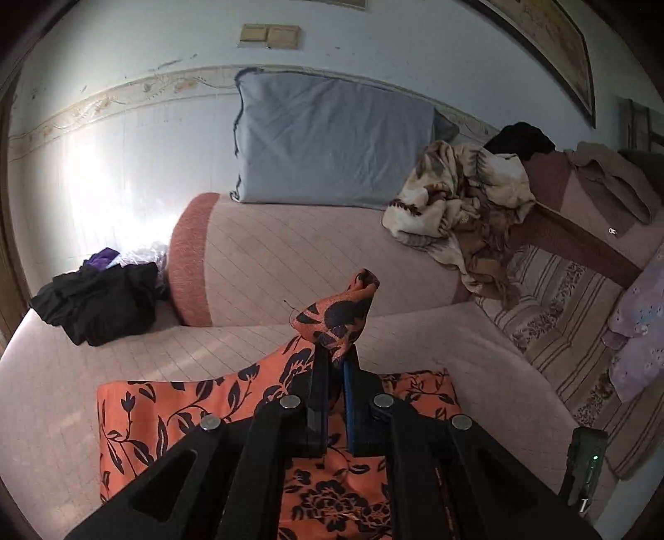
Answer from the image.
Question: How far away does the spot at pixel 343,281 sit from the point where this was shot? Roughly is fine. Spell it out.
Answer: Twenty inches.

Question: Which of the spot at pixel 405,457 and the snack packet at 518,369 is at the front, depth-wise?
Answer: Not in view.

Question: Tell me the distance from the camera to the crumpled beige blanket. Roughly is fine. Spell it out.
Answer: Twenty-three inches.

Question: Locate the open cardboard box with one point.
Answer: Not in this picture.

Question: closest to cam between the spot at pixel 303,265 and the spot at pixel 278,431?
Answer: The spot at pixel 278,431.

